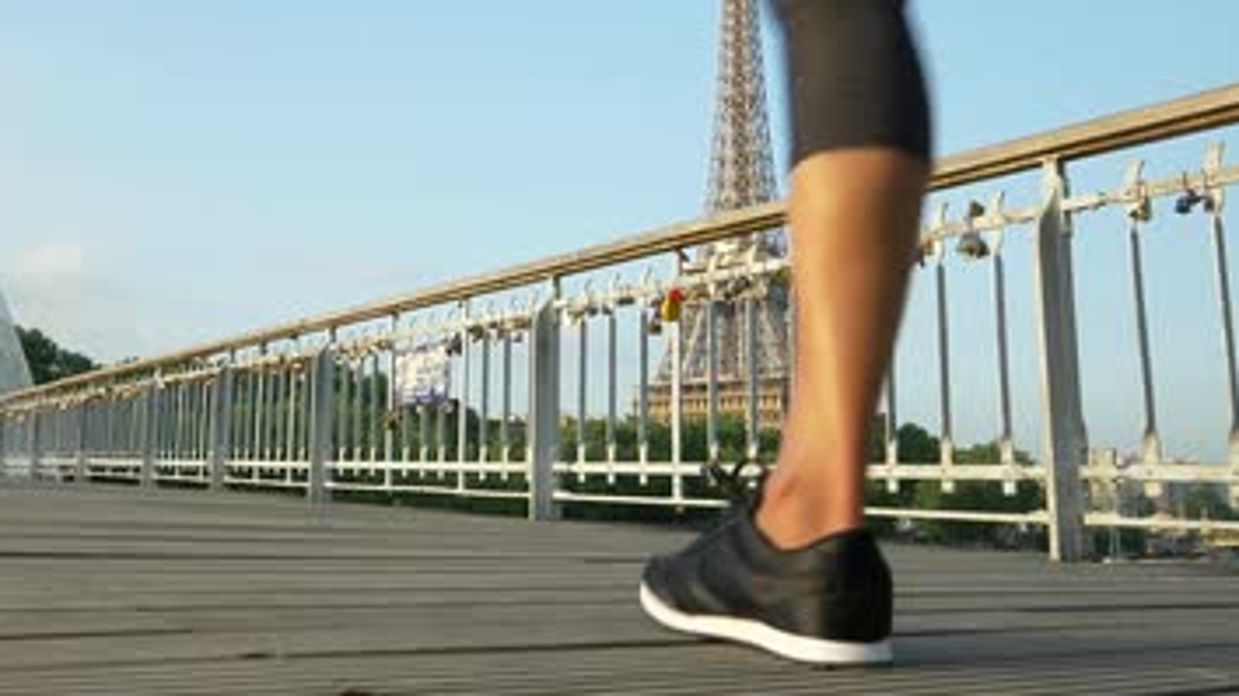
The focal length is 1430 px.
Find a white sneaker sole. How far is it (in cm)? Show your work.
Pixel: (768, 638)
Edge pixels: (642, 610), (890, 662)
Size in pixels = sqrt((890 - 642)^2 + (662 - 610)^2) = 253 px
Actual size ≈ 23.2 cm
Depth = focal length * actual size / size in pixels = 1430 * 23.2 / 253 = 131.1 cm
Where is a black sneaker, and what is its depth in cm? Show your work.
Pixel: (775, 592)
Edge pixels: (645, 568), (890, 613)
Size in pixels = sqrt((890 - 645)^2 + (613 - 568)^2) = 249 px
Actual size ≈ 23.3 cm
Depth = focal length * actual size / size in pixels = 1430 * 23.3 / 249 = 133.8 cm
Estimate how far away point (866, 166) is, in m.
1.34
